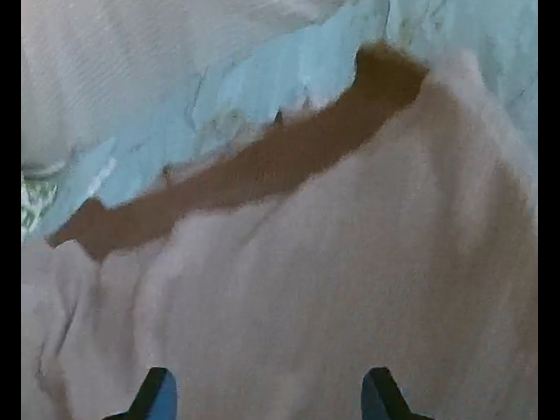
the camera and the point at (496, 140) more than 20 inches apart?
no
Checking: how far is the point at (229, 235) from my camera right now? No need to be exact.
11 inches
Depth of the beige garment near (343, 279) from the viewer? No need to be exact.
8 inches
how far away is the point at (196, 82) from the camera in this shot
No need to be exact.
24 inches
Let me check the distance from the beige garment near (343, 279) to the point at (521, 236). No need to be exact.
3 inches
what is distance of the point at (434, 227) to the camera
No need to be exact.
7 inches
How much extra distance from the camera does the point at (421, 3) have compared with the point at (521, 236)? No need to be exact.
9 inches
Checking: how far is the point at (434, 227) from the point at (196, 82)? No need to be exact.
19 inches
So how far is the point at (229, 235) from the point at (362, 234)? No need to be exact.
4 inches
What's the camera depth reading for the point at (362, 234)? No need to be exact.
8 inches
